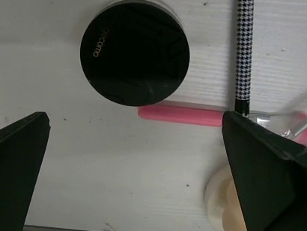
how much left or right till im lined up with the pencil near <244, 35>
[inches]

Right by 2.6 in

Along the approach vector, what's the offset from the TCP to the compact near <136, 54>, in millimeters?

35 mm

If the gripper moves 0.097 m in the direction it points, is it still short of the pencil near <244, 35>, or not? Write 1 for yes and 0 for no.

0

